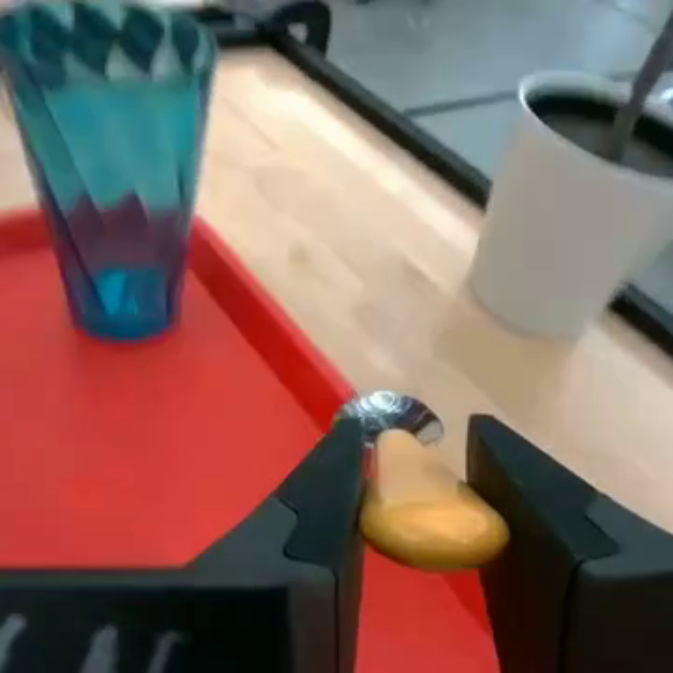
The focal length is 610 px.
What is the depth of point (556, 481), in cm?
7.8
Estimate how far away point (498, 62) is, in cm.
324.7
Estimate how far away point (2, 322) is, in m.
0.329
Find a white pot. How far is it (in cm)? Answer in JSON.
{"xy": [587, 215], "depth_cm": 33.8}
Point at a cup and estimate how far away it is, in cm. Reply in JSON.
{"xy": [116, 227], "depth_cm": 27.7}
